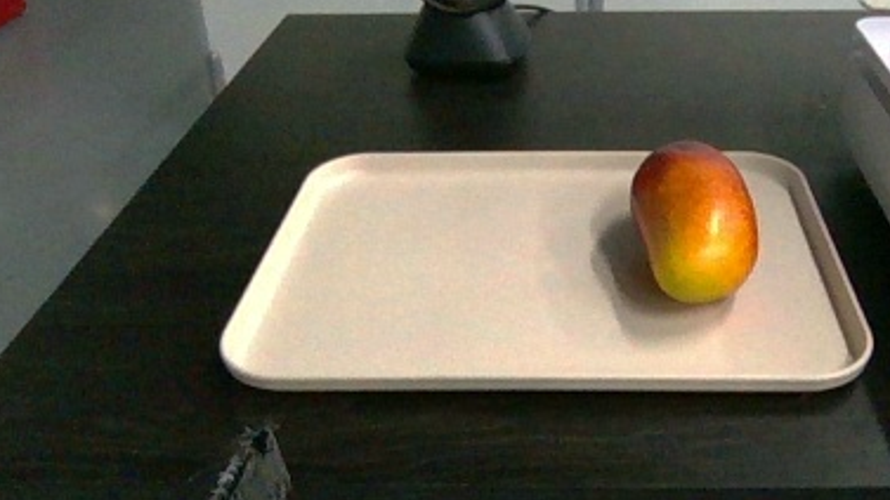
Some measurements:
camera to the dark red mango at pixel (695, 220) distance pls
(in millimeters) approximately 456 millimeters
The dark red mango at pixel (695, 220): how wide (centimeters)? approximately 5.8 centimeters
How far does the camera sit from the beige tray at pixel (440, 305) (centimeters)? approximately 48.2 centimeters
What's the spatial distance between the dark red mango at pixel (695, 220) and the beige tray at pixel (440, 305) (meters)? approximately 0.135 meters
